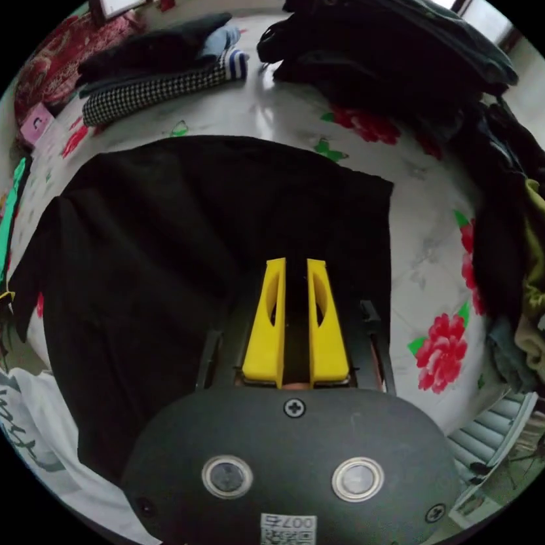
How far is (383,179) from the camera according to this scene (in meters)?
0.233

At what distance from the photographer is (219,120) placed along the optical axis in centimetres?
24.9

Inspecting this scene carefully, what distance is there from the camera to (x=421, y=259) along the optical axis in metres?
0.216

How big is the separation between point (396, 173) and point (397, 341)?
0.874ft

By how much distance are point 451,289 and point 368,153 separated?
0.876 ft

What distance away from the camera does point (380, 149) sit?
0.793ft

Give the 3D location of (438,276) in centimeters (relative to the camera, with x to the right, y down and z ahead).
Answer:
(25.7, 0.9, 21.2)

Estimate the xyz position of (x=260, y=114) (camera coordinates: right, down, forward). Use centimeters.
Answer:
(-2.7, -27.3, 25.0)

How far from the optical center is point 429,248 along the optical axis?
0.716ft

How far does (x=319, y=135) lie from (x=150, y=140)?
1.002ft

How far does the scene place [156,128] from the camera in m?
0.250

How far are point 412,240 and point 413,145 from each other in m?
0.226

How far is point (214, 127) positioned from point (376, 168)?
280mm

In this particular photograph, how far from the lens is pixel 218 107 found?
0.254 m

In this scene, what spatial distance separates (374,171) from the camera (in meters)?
0.235

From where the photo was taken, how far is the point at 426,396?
186 mm

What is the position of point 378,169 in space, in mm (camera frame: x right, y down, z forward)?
(167, -165, 236)

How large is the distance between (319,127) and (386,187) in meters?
0.152
